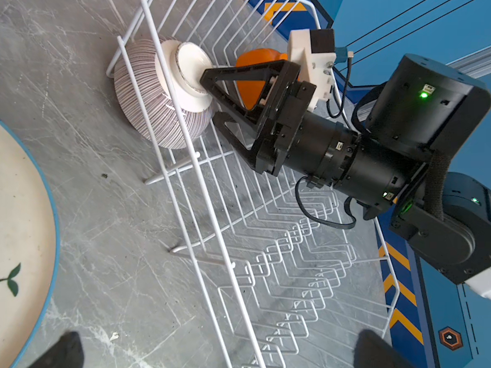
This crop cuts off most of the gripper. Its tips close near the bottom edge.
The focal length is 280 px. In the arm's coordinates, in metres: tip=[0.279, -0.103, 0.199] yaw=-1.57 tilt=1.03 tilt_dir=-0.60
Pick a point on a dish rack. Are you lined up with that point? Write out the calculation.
Dish rack: pixel (287, 276)
Where the gripper would land, going straight down: (56, 313)
Gap right in the image ≈ 0.325 m
Gap up in the image ≈ 0.031 m
Image right, in the arm's axes = (cos(yaw), sin(yaw)) = (cos(-1.57), sin(-1.57)) = (0.001, -1.000)
Image up, in the arm's axes = (-sin(yaw), cos(yaw)) = (1.000, 0.001)
Move = gap right × image right + gap up × image up = 0.325 × (0.001, -1.000) + 0.031 × (1.000, 0.001) = (0.031, -0.325) m
Target = tip + move = (0.279, -0.103) + (0.031, -0.325) = (0.310, -0.428) m
Length of the move = √(0.031² + (-0.325)²) = 0.326 m
Lined up (within 0.02 m)? 0.326 ≥ 0.02, so no
